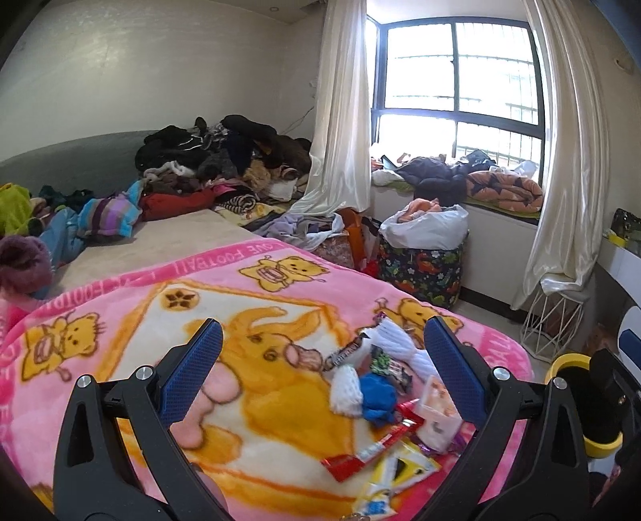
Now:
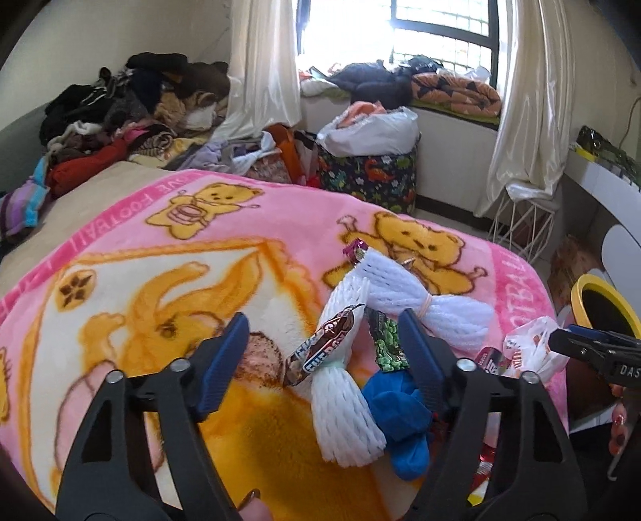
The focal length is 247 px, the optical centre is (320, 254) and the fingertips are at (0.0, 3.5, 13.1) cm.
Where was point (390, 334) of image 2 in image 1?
[382, 359]
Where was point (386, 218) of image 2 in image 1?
[410, 302]
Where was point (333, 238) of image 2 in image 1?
[369, 310]
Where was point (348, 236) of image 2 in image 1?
[378, 310]
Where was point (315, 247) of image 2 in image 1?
[356, 313]
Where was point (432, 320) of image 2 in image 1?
[413, 362]
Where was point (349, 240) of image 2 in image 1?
[378, 312]
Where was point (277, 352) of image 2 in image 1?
[321, 357]
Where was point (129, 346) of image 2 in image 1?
[227, 341]
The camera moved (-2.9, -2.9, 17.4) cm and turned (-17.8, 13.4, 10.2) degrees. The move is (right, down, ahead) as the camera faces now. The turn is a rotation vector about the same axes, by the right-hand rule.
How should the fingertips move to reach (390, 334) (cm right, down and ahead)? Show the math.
In image 1: (382, 359)
Lens distortion: too large to triangulate
Estimated depth ~ 17.0 cm
Right of the camera ~ 5.1 cm
Down from the camera ~ 5.8 cm
Offset = (right, down, depth) - fingertips = (5.1, 5.8, 17.0) - (0.0, 3.5, 13.1) = (5.1, 2.3, 3.9) cm
If I closed now, would that point be between the fingertips? no
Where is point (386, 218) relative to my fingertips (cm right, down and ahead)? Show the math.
In image 1: (410, 302)
Lens distortion: too large to triangulate
Estimated depth ~ 36.0 cm
Right of the camera ~ 10.0 cm
Down from the camera ~ -5.5 cm
Offset = (right, down, depth) - fingertips = (10.0, -5.5, 36.0) - (0.0, 3.5, 13.1) = (10.0, -9.0, 22.9) cm
If I closed now, would that point be between the fingertips? no
